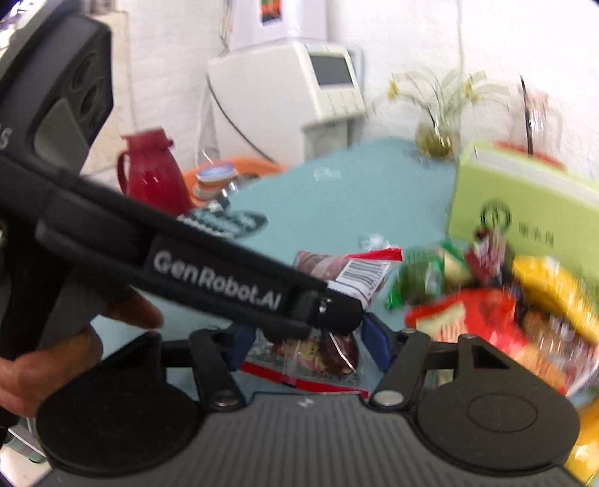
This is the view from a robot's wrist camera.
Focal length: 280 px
the point at 118,90 behind the point at 419,180 (depth) (centimetres): 17.4
viewer distance to the point at 380,227 (centimetres): 31.0
depth of the point at 316,224 (centimetres): 32.1
the point at 468,268 distance from lens (centimetres): 18.9
the point at 459,237 camera distance (centimetres): 27.6
camera-to-point at 365,414 distance (centimetres): 5.1
